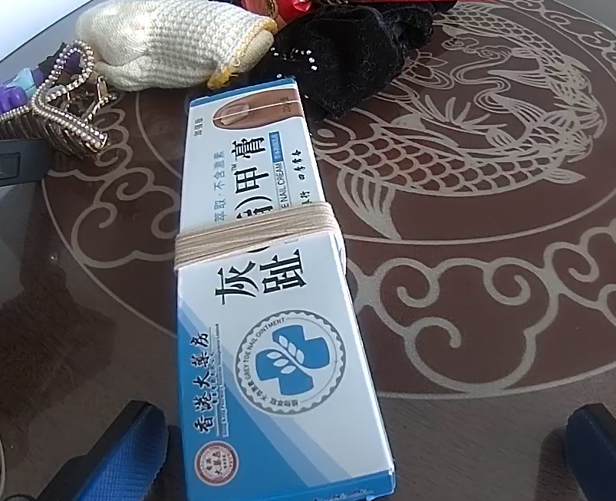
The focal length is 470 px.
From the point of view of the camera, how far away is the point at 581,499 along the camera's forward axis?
92mm

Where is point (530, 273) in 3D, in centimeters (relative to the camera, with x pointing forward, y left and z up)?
(13.6, -6.9, -0.7)

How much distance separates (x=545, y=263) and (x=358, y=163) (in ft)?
0.25

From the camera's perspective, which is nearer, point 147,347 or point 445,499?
point 445,499

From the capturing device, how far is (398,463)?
0.11 m

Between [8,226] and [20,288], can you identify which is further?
[8,226]

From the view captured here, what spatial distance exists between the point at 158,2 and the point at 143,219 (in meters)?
0.11

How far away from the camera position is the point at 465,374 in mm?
119

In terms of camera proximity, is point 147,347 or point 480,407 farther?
point 147,347

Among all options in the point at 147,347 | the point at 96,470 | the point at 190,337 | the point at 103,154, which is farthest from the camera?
the point at 103,154

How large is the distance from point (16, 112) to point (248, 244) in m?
0.16

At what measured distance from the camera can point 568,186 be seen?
15.9 cm

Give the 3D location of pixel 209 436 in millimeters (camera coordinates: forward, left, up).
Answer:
(89, 21, -37)

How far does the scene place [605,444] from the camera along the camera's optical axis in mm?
79

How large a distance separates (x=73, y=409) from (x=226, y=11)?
0.17 meters

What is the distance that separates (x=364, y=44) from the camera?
166 mm

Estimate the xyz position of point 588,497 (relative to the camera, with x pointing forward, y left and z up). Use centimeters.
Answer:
(8.4, -6.4, -5.7)

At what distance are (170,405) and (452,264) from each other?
9.4 cm

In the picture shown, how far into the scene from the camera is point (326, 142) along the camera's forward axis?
183mm

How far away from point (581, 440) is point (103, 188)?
7.35 inches

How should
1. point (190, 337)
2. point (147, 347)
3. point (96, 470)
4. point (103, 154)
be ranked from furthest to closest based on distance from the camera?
point (103, 154) > point (147, 347) > point (190, 337) > point (96, 470)

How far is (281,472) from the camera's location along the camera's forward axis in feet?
0.27

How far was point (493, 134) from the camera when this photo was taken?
18.0 centimetres
